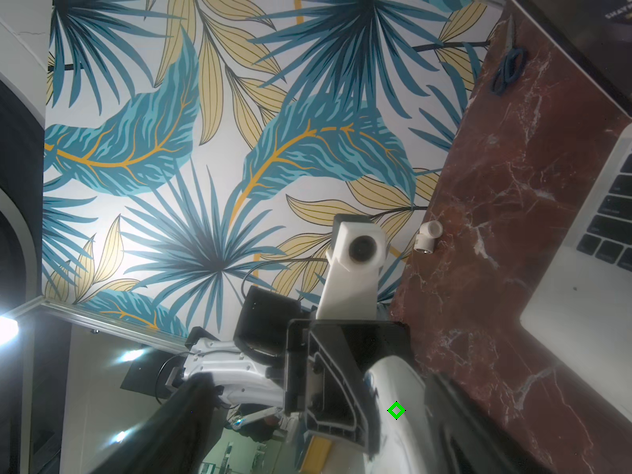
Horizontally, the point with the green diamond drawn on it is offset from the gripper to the right.
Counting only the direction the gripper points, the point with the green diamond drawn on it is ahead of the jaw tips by 6 millimeters.
